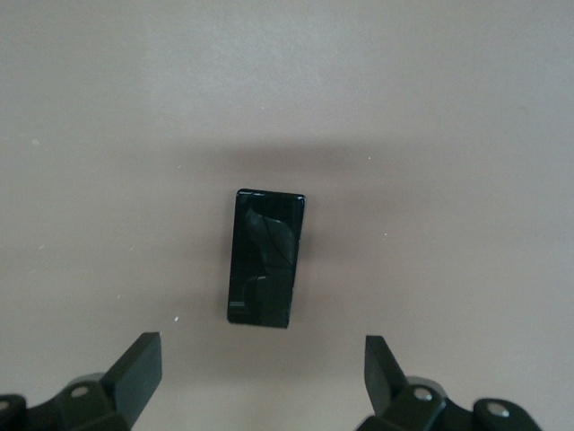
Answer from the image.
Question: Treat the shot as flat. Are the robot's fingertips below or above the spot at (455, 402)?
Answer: above

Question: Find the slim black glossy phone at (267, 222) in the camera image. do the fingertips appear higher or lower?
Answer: lower

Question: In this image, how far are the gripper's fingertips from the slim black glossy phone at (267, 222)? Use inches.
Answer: 8.1

